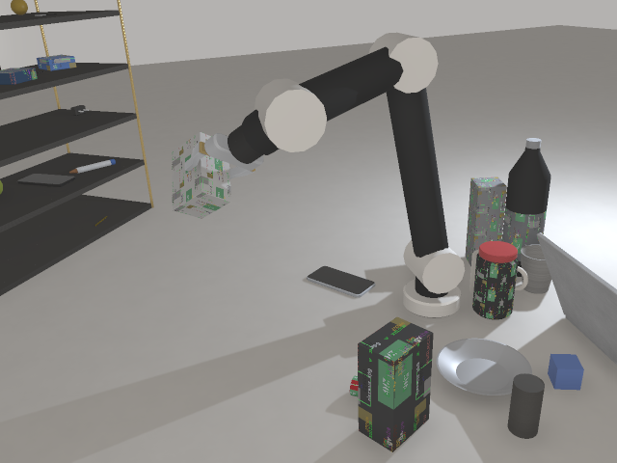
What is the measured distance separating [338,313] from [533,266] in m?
0.426

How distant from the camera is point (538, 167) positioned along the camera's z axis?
48.73 inches

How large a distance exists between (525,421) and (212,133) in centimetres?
209.9

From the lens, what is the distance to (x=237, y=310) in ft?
4.115

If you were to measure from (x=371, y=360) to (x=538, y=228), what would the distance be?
0.647 meters

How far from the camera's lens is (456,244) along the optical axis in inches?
59.09

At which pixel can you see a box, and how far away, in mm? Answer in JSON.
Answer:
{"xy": [199, 181], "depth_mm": 964}

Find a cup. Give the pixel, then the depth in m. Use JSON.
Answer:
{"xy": [535, 269], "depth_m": 1.231}

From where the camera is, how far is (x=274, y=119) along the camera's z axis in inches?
32.40

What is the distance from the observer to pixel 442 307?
117.7 centimetres

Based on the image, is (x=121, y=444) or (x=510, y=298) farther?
(x=510, y=298)

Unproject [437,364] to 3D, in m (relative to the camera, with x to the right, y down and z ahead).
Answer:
(0.226, 0.233, 1.016)

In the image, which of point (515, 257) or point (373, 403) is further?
point (515, 257)

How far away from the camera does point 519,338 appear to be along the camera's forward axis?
111.5cm

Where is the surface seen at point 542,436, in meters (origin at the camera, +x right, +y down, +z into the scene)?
(0.356, 0.312, 0.882)

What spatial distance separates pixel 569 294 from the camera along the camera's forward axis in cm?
108.1

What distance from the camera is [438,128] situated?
8.449 feet

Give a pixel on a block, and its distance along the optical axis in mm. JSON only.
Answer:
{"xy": [565, 371], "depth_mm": 961}

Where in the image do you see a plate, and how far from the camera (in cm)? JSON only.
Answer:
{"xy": [481, 366], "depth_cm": 103.7}

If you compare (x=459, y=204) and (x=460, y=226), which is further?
(x=459, y=204)

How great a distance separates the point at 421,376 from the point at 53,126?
4.109 ft
